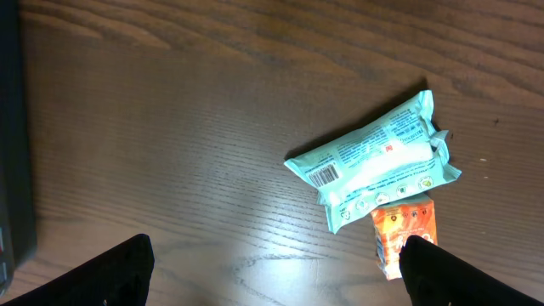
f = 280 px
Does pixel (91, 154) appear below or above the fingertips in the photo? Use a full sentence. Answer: In the photo, pixel (91, 154) is above the fingertips.
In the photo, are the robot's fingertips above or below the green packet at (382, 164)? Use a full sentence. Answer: In the photo, the robot's fingertips are below the green packet at (382, 164).
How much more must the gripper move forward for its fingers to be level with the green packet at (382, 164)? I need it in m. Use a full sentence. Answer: The gripper's remaining advance to be level with the green packet at (382, 164) is 0.131 metres.
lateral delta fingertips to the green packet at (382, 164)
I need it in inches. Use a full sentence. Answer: To line the gripper up with the green packet at (382, 164), it needs to move 3.6 inches to the right.
